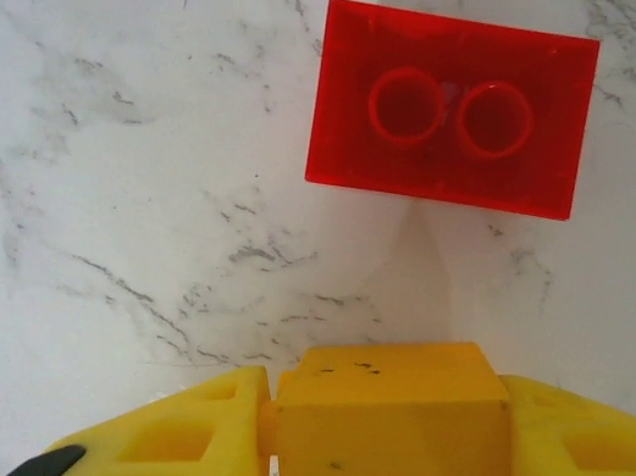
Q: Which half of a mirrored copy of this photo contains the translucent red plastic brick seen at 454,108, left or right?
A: left
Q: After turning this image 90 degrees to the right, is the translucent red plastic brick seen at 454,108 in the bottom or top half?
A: bottom
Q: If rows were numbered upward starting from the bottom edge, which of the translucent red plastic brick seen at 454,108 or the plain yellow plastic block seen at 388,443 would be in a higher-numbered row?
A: the translucent red plastic brick
